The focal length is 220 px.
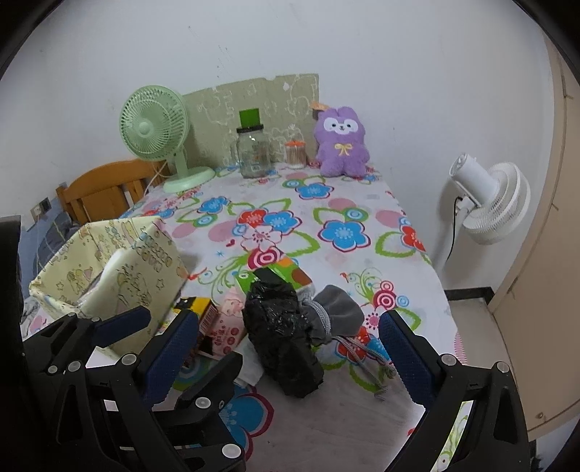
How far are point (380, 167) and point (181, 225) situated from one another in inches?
23.69

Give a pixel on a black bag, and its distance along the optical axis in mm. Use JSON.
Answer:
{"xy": [281, 334], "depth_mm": 158}

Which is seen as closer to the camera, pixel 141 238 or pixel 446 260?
pixel 141 238

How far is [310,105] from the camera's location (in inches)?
22.00

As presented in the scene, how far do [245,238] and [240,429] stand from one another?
272 mm

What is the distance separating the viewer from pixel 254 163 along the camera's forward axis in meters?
0.549

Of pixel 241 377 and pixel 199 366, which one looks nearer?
pixel 241 377

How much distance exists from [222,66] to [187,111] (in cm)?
22.5

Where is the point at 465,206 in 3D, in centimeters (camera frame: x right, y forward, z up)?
(53.0, 50.5, 12.7)

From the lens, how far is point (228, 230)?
0.375 meters

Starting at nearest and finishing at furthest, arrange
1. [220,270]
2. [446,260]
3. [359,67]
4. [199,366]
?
[199,366], [220,270], [359,67], [446,260]

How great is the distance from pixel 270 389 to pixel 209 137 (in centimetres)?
72.9

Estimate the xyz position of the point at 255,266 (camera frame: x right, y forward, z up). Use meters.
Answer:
(-0.043, 0.298, -0.024)

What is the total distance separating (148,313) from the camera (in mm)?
151

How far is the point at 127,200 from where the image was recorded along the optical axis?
0.816m

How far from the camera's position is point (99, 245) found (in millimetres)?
278

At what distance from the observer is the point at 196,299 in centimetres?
21.8

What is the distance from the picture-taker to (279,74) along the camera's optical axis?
0.506 m
